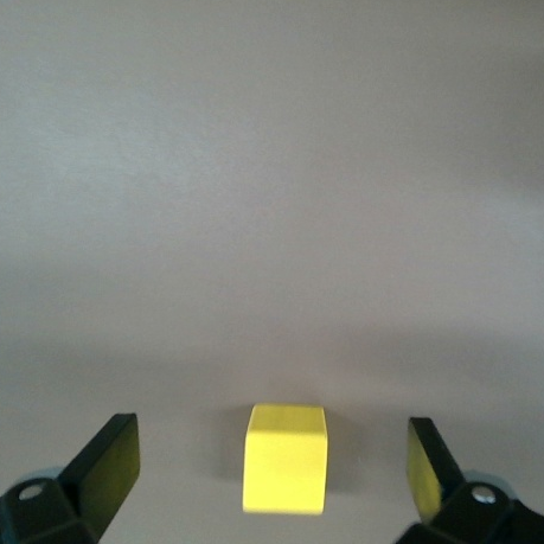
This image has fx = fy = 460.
[request] The yellow block at <287, 436> is how far from the camera (inches)?
[reply] Around 11 inches.
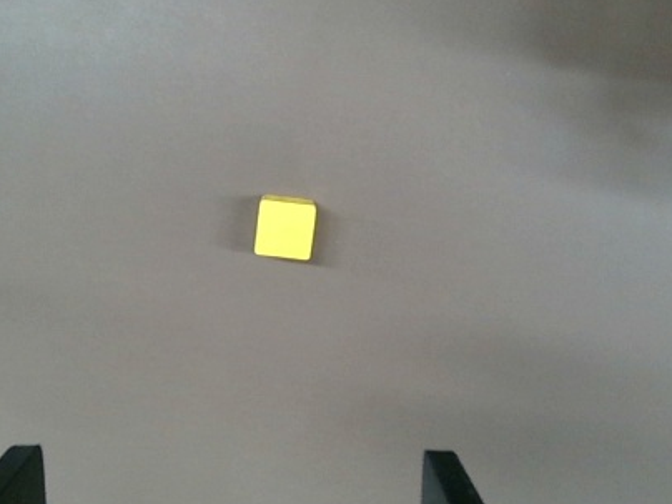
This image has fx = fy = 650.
[request] The yellow block is how far from the camera (inches)?
[reply] Around 23 inches.
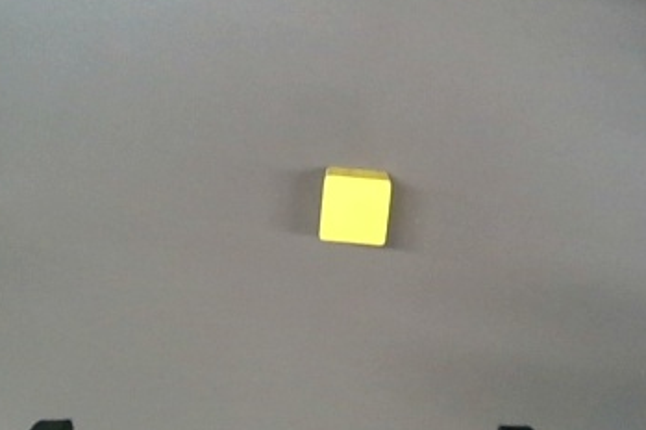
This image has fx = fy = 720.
[request] The yellow block is how far from the camera (inches)?
[reply] Around 21 inches.
